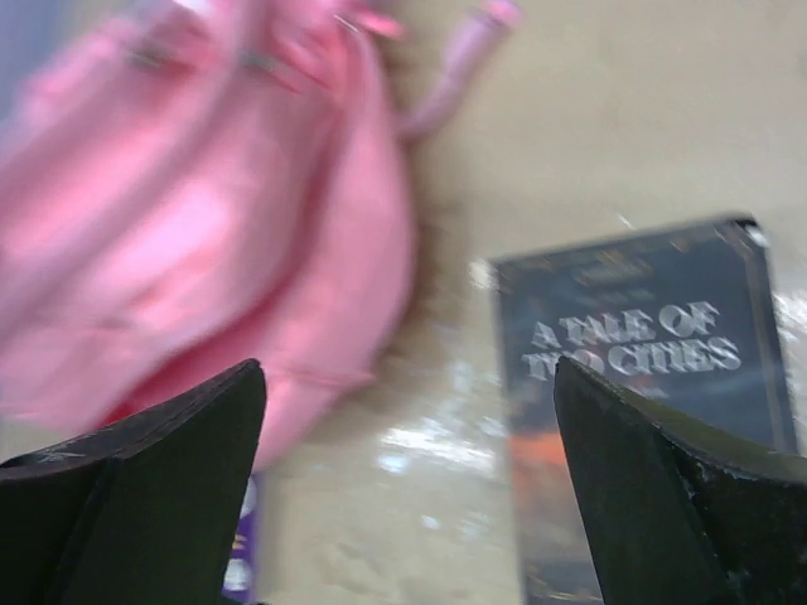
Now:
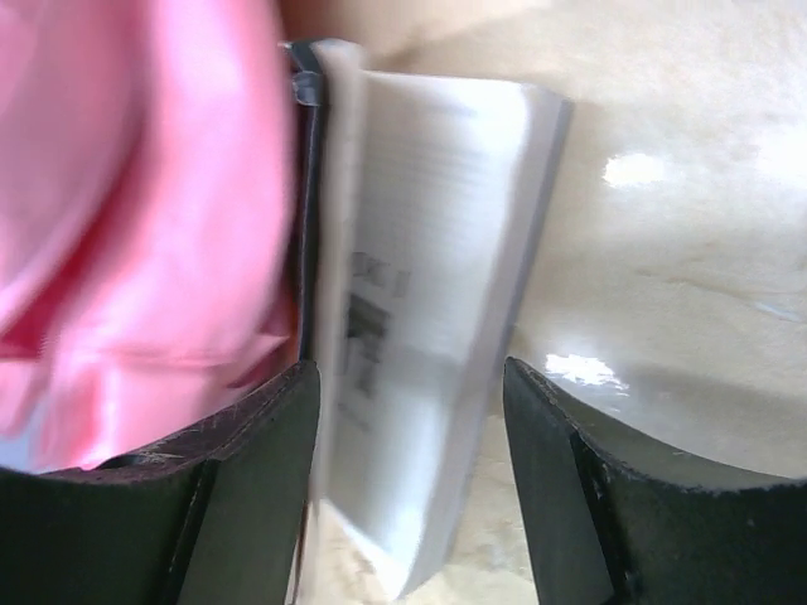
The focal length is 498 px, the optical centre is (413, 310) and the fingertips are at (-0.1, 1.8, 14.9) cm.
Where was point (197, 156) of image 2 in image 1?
[358, 251]
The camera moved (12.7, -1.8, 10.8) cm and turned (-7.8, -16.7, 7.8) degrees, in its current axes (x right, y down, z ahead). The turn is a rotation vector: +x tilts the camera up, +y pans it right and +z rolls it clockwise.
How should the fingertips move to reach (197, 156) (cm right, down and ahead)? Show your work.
Match in image 1: (358, 251)
Lens distortion: small
Corrected for the turn = (358, 251) rotated by (7.8, 16.7, -7.8) degrees = (492, 178)
Disparity in x = 492 − 197 = 295 px
Pixels from centre = 492 − 413 = 79 px
Depth = (focal length × move right − pixels from centre × move ahead) ÷ disparity = (498 × 12.7 − 79 × 10.8) ÷ 295 = (6324.6 − 853.2) ÷ 295 = 5471.4 ÷ 295 = 18.5 cm
Right of the camera = (x − centre x) × depth ÷ focal length = (197 − 413) × 18.5 ÷ 498 = -8.0 cm
Down from the camera = (y − centre y) × depth ÷ focal length = (156 − 310) × 18.5 ÷ 498 = -5.7 cm
From the fingertips = (right, down, depth) − fingertips = (-8.0, -5.7, 18.5) − (-0.1, 1.8, 14.9) = (-7.9, -7.5, 3.6) cm
Between the fingers? no
